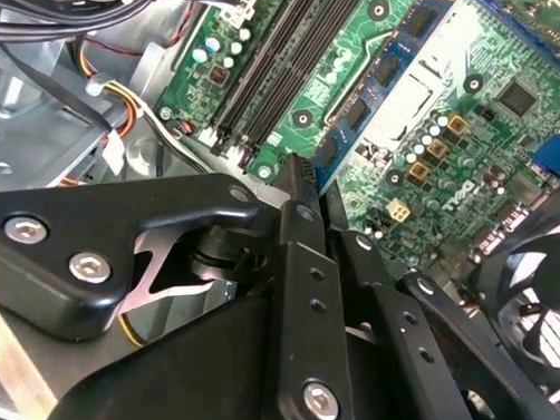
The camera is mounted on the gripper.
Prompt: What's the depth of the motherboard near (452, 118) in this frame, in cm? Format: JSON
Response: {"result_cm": 27}

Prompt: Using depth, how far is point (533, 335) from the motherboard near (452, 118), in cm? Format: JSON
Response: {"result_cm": 13}

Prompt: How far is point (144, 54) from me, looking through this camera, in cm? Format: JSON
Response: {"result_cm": 26}

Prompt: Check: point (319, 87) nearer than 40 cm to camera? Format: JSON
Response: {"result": true}

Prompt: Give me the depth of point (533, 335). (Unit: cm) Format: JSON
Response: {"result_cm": 22}

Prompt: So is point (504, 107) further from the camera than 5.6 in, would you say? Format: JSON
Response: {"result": true}

